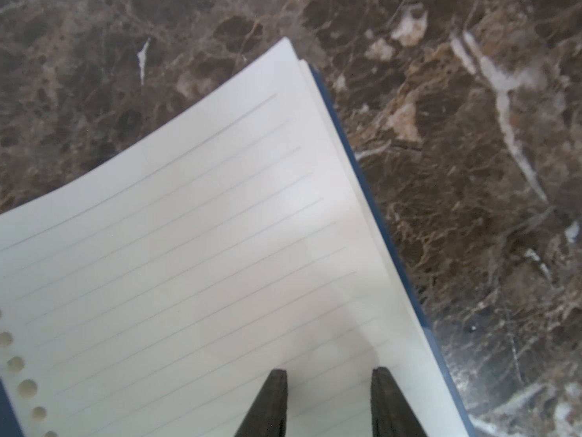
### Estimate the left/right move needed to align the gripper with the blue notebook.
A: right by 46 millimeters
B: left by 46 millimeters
B

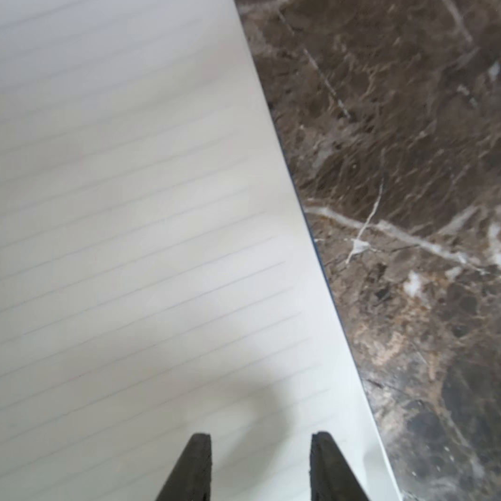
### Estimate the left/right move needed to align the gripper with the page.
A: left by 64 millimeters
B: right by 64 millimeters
A

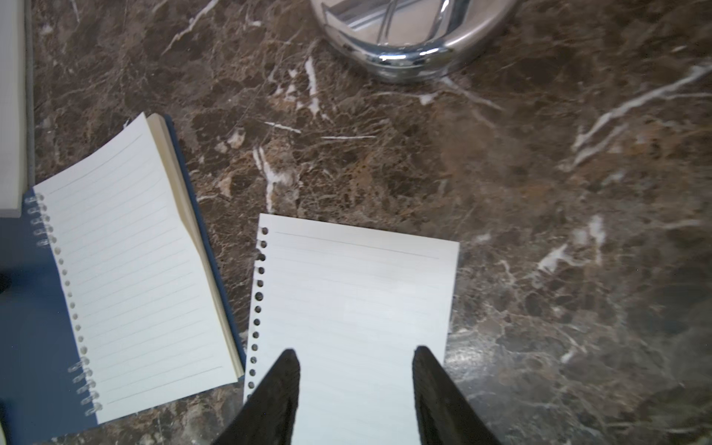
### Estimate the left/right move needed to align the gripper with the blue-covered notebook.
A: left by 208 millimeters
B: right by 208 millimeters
A

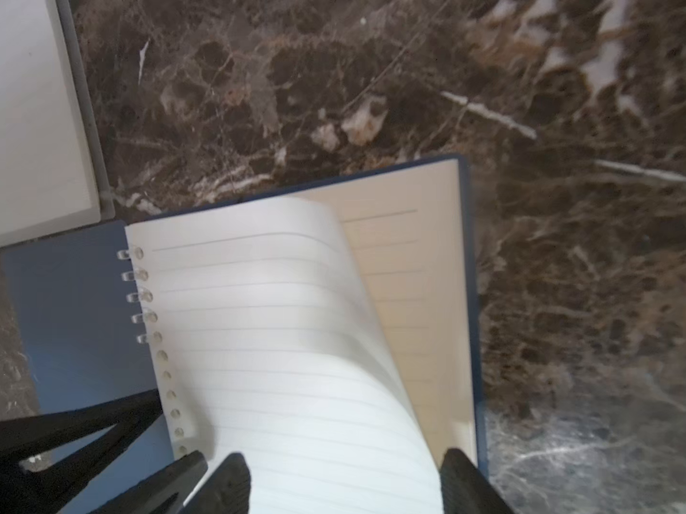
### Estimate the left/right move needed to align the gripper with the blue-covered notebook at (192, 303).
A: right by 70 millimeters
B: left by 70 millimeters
B

